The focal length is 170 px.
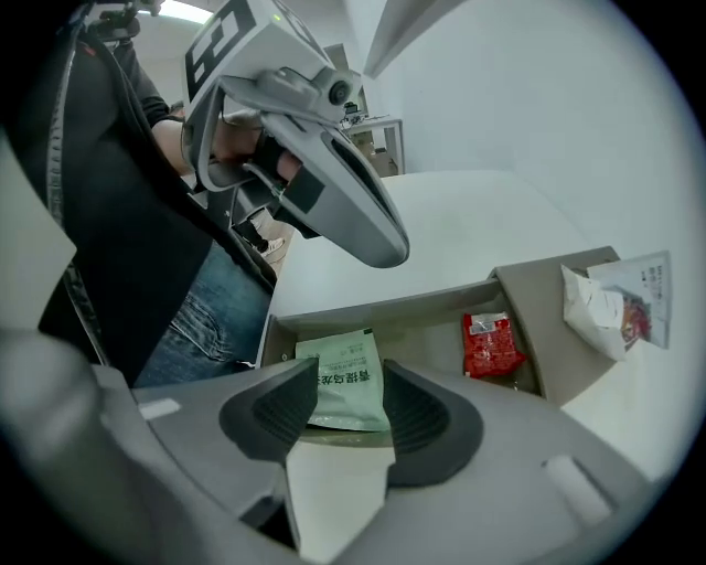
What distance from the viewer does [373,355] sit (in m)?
0.155

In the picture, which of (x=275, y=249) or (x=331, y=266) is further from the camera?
(x=275, y=249)

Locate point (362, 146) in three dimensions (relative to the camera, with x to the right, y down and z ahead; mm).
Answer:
(269, -2934, 3105)

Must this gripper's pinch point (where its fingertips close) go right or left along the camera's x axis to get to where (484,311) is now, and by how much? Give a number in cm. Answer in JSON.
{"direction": "right", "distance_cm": 14.4}

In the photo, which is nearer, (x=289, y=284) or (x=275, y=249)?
(x=289, y=284)

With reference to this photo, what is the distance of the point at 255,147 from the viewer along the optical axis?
0.306 ft

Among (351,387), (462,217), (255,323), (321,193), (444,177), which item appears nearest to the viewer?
(321,193)

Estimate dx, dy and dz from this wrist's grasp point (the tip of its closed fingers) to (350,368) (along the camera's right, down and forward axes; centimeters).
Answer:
(0.7, 3.4, 4.4)

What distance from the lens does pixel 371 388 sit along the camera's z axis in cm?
13.5

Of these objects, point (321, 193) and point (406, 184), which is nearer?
point (321, 193)

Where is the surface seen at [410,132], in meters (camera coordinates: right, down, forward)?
(0.527, -1.267, 1.123)

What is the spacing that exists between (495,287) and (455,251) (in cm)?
10.5

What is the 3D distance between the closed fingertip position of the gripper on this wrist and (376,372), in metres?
0.061

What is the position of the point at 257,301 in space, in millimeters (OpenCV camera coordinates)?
(-137, 34, 226)

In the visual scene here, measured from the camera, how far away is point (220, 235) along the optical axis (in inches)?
6.78

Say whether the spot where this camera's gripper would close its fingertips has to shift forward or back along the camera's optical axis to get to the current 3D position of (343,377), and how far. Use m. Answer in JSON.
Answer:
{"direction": "forward", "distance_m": 0.037}

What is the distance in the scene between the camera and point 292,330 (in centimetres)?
17.8

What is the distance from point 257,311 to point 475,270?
1.014 ft

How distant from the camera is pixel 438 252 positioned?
0.221 metres

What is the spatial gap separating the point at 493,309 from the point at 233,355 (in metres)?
0.318

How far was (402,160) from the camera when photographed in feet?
5.361

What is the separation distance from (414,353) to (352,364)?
62 mm

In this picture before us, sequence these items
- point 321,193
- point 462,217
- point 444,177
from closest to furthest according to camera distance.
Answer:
point 321,193 < point 462,217 < point 444,177

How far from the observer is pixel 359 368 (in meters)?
0.149

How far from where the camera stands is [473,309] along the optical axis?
14.7 cm

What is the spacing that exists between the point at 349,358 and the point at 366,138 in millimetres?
4382

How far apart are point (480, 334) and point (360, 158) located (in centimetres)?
19.0
